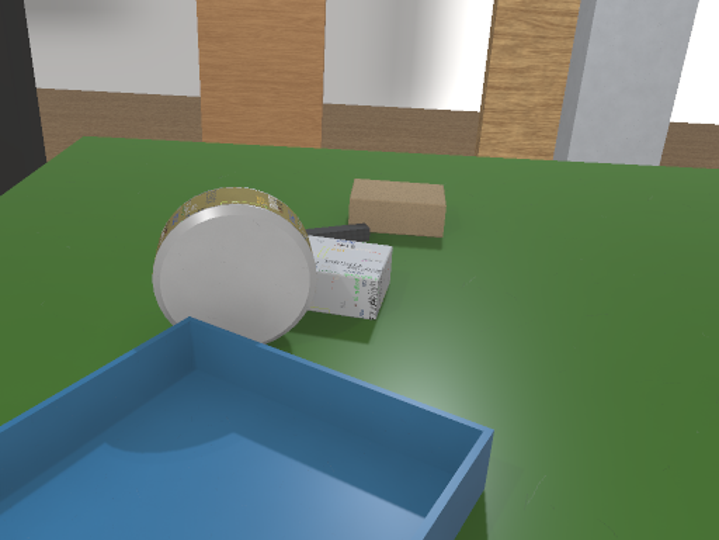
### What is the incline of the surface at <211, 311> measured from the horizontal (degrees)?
Roughly 90°

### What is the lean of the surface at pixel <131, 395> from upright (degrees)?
Roughly 0°

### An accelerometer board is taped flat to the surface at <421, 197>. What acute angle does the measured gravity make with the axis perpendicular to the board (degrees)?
Roughly 2°

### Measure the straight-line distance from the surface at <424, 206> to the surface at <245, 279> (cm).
Roughly 21.1 cm

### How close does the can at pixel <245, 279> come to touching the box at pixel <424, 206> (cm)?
Roughly 14.5 cm

